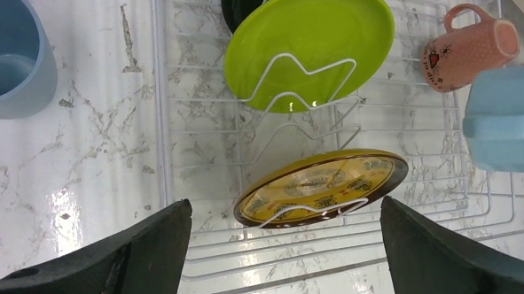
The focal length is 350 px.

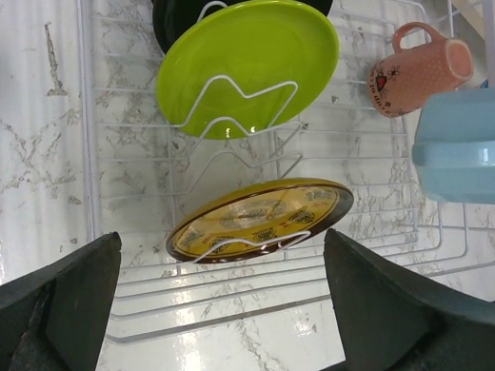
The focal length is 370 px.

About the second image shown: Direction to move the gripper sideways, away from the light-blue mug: left.
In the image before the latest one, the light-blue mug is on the right.
